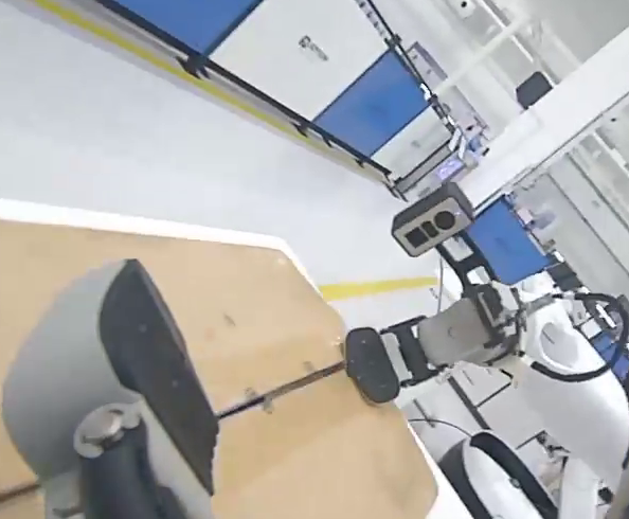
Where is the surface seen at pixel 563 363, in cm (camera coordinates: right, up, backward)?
(21.2, -9.0, -40.4)

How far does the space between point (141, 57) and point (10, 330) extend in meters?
2.856

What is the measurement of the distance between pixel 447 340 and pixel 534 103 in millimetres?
5450

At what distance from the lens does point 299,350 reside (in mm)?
355

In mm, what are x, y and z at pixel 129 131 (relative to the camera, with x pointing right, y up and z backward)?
(-739, 514, -2187)

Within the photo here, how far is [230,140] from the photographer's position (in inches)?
117.79

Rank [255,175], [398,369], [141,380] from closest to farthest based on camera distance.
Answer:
[141,380] < [398,369] < [255,175]

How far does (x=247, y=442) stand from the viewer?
0.257 meters

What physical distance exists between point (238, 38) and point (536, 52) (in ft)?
12.923

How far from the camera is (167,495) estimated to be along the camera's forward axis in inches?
3.09

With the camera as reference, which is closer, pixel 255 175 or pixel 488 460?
pixel 488 460

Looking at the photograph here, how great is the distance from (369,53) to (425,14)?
2.474m

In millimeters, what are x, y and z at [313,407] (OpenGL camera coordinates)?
(0, -94, -324)

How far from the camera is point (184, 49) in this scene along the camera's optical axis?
3046 mm

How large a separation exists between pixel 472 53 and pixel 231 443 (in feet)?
20.861

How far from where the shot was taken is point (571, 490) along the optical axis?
5.674ft

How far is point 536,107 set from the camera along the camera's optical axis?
5.014 meters

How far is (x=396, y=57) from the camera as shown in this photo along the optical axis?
13.512 feet

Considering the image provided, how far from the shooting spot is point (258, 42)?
10.763 feet

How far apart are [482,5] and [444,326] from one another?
20.370 feet

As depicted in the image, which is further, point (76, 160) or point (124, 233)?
point (76, 160)

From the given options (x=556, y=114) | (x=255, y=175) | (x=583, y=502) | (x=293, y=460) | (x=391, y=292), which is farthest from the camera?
(x=556, y=114)

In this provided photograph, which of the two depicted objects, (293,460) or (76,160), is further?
(76,160)
